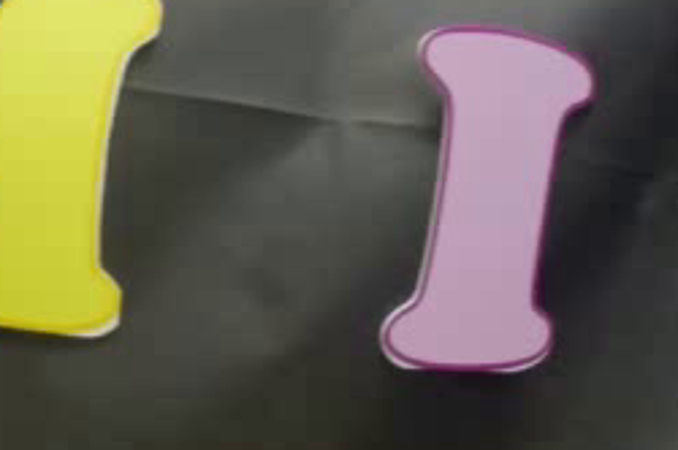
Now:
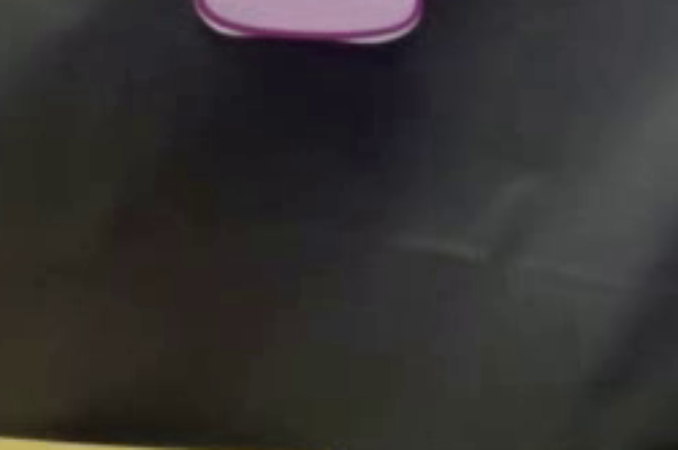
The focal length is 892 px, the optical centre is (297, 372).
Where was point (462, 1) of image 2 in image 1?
[576, 328]
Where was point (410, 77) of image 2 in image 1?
[528, 388]
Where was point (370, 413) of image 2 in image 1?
out of view
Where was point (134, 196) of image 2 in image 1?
out of view
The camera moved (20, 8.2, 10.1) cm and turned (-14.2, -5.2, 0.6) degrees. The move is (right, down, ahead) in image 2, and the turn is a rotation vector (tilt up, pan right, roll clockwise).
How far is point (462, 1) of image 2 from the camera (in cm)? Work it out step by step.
In image 1: (576, 328)
Lens distortion: too large to triangulate
Depth ≈ 65.1 cm
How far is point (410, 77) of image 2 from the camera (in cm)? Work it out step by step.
In image 1: (528, 388)
Lens distortion: too large to triangulate
Depth ≈ 67.5 cm
